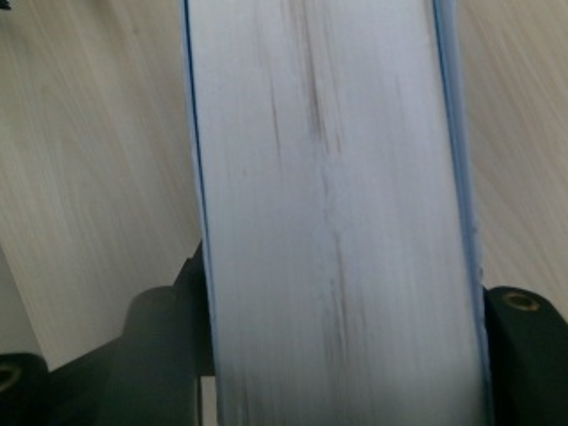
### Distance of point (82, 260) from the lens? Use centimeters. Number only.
28.6

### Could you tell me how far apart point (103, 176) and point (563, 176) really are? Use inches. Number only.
14.1

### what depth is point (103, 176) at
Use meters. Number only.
0.290

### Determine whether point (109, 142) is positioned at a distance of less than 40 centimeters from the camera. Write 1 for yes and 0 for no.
1

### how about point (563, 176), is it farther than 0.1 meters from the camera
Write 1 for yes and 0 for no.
1

